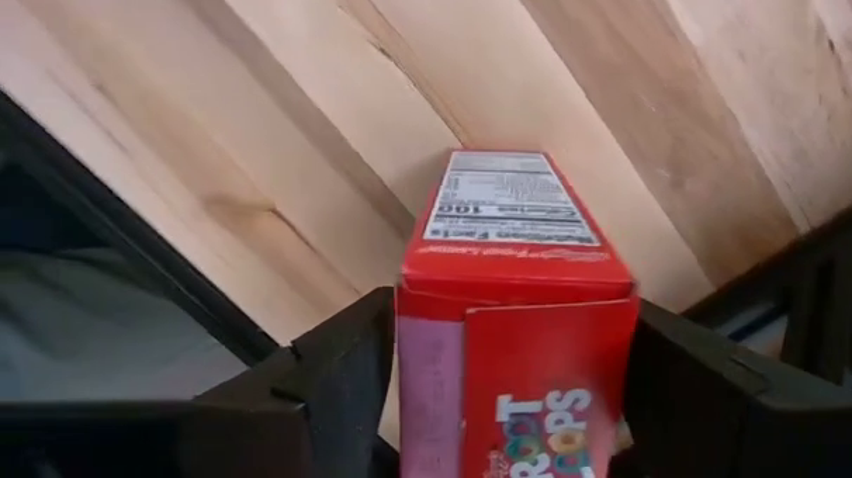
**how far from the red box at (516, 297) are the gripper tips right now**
approximately 1.1 in

